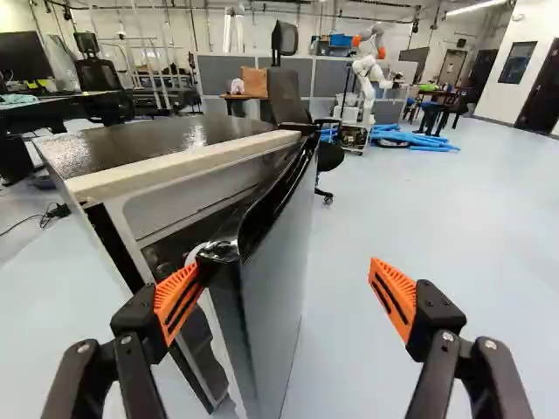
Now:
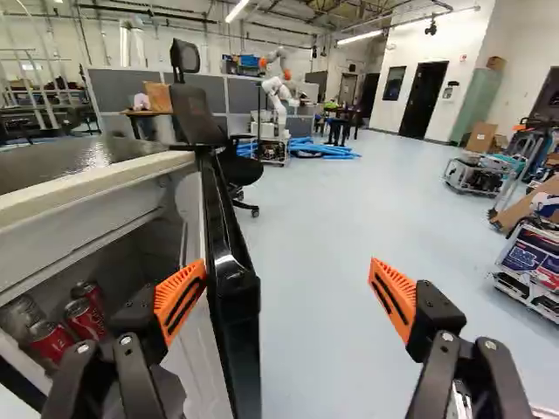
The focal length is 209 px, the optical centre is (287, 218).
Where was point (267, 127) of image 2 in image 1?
[351, 111]
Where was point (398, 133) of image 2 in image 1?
[514, 124]
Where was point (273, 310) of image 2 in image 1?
[339, 300]
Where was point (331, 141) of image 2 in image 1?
[422, 130]
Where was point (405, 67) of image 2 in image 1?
[535, 43]
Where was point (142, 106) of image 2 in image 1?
[237, 91]
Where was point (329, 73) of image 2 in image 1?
[431, 50]
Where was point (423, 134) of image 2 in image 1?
[549, 128]
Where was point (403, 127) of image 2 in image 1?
[522, 118]
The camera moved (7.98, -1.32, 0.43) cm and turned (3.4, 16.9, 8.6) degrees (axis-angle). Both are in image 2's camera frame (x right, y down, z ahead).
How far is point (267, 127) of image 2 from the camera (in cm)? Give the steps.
In image 1: (351, 111)
Lens distortion: small
Without the rotation = (351, 111) rotated by (-3.4, -16.9, -8.6) degrees = (272, 126)
Parallax in x = 272 - 267 = 5 px, too small to triangulate
Depth by eye ≈ 310.4 cm
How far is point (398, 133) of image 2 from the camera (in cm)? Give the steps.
In image 1: (514, 124)
Lens distortion: too large to triangulate
Depth by eye ≈ 687.5 cm
